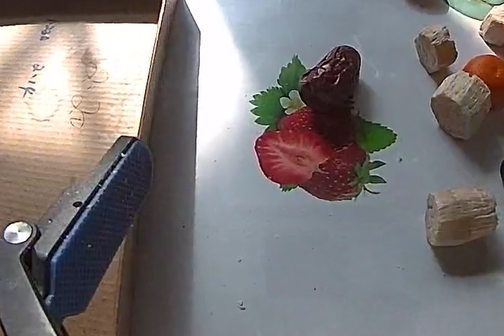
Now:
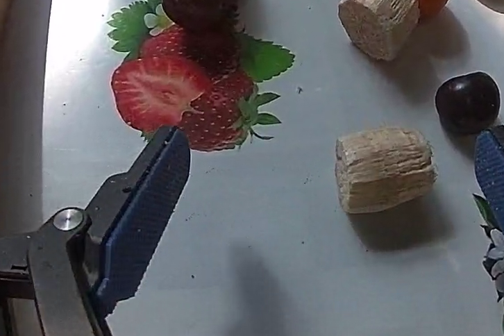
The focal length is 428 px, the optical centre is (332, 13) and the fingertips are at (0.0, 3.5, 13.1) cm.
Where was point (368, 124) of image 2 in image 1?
[451, 184]
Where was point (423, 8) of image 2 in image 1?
[494, 101]
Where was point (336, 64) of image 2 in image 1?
[427, 142]
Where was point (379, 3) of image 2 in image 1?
[462, 97]
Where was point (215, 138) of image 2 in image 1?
[337, 192]
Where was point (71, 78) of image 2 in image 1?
[220, 141]
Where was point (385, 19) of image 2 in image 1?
[466, 109]
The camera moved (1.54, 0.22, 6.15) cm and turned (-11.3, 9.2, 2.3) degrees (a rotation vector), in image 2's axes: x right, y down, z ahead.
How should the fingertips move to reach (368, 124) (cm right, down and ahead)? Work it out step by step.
In image 1: (451, 184)
Lens distortion: too large to triangulate
Estimated depth ≈ 16.2 cm
Right of the camera = (x - centre x) · depth / focal length = (368 - 332) · 16.2 / 428 = 1.4 cm
Down from the camera = (y - centre y) · depth / focal length = (124 - 13) · 16.2 / 428 = 4.2 cm
From the fingertips = (right, down, depth) - fingertips = (1.4, 4.2, 16.2) - (0.0, 3.5, 13.1) = (1.4, 0.7, 3.1) cm
Between the fingers? no
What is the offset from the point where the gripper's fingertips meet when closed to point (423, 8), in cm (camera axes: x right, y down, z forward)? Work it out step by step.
In image 1: (494, 101)
Lens distortion: too large to triangulate
Estimated depth ≈ 18.6 cm
Right of the camera = (x - centre x) · depth / focal length = (423 - 332) · 18.6 / 428 = 4.0 cm
Down from the camera = (y - centre y) · depth / focal length = (8 - 13) · 18.6 / 428 = -0.2 cm
From the fingertips = (right, down, depth) - fingertips = (4.0, -0.2, 18.6) - (0.0, 3.5, 13.1) = (4.0, -3.7, 5.5) cm
Between the fingers? no
